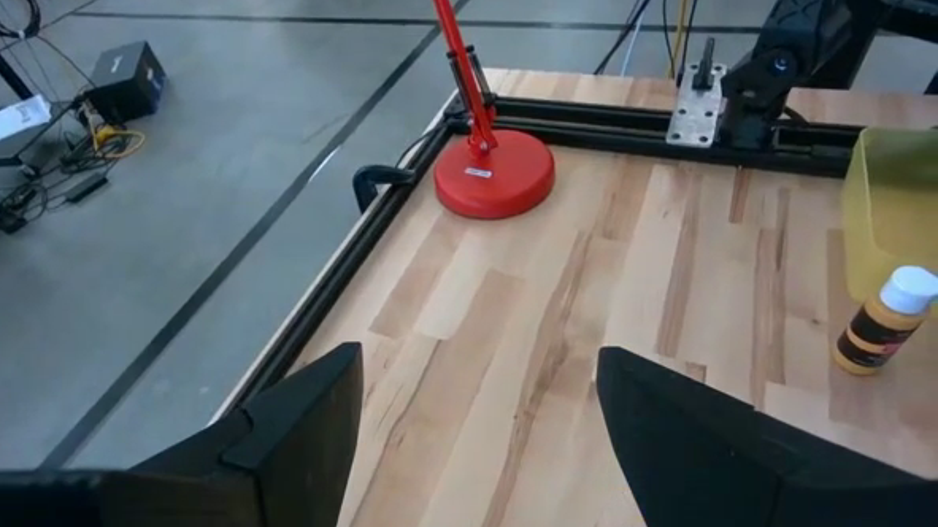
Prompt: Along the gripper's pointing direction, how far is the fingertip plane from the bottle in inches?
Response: 9.2 inches

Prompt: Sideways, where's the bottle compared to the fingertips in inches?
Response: Right 12.3 inches

